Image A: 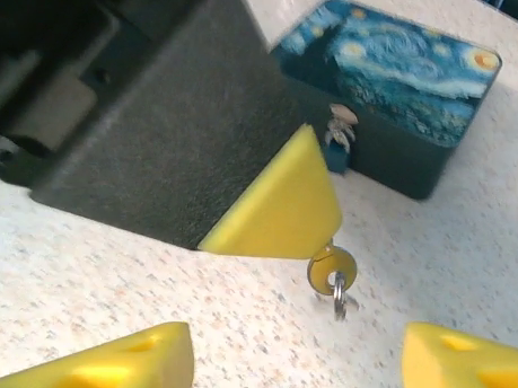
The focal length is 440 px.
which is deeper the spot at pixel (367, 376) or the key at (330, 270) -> The spot at pixel (367, 376)
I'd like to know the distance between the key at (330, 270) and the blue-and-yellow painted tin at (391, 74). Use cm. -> ~27 centimetres
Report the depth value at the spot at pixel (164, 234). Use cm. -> ~9 centimetres
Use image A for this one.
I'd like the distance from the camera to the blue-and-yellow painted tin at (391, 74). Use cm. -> ~35 centimetres
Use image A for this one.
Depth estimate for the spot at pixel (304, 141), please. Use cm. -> ~9 centimetres
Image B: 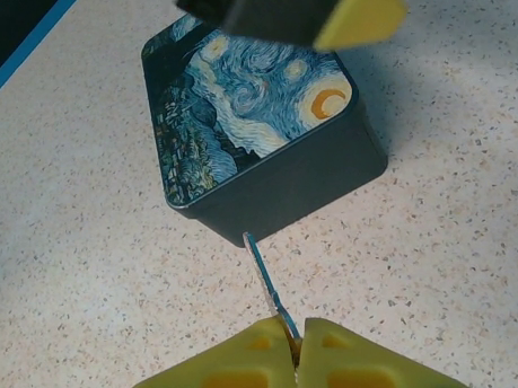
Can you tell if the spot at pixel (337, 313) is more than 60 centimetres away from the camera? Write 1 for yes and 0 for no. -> 0
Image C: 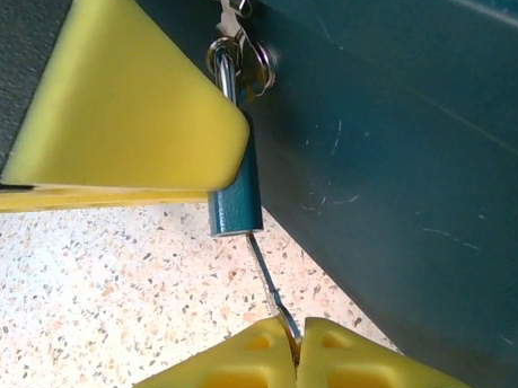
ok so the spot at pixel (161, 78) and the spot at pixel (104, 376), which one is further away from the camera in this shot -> The spot at pixel (104, 376)
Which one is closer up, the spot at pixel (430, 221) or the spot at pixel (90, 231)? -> The spot at pixel (430, 221)
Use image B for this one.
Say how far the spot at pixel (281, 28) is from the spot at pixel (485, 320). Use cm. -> ~18 centimetres
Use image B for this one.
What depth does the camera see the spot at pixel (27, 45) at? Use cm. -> ~68 centimetres
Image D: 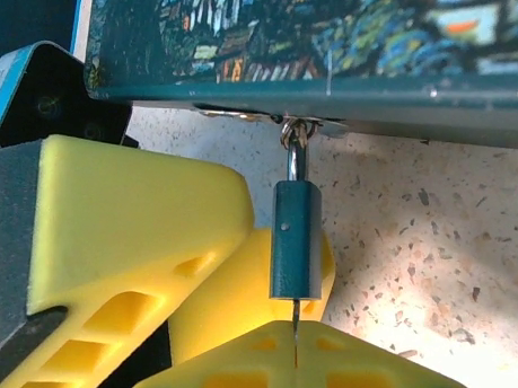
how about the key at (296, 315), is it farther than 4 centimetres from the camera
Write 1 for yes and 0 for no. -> 1
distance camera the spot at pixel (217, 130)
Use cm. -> ~23 centimetres
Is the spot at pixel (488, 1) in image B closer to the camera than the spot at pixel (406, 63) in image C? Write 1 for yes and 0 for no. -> 0
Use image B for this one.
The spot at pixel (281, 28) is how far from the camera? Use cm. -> ~16 centimetres
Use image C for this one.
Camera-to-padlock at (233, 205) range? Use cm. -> ~9 centimetres
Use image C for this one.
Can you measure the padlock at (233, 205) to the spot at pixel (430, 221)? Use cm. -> ~4 centimetres
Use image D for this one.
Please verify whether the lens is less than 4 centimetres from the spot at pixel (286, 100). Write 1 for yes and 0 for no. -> 0
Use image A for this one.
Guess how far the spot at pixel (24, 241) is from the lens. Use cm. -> ~36 centimetres
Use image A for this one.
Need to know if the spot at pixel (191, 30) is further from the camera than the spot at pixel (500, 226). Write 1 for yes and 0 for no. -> 0
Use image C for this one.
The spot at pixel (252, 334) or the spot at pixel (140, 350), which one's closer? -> The spot at pixel (252, 334)
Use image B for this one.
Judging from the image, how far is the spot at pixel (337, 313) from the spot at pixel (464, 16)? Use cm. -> ~23 centimetres
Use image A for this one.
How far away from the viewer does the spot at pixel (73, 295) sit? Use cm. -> ~33 centimetres
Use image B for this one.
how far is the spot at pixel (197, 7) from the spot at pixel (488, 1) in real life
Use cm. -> ~25 centimetres
